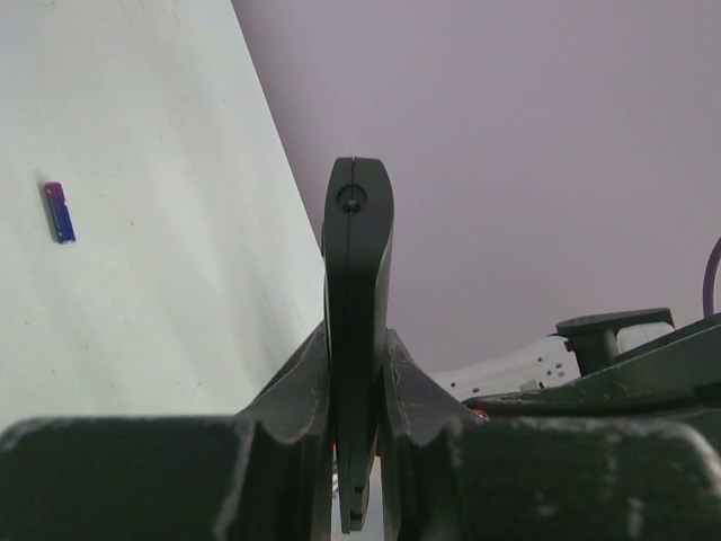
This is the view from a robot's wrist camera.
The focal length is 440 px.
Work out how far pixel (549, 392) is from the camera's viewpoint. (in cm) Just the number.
16.2
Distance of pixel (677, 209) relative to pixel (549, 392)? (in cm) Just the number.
67.0
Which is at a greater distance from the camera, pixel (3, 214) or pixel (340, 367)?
pixel (3, 214)
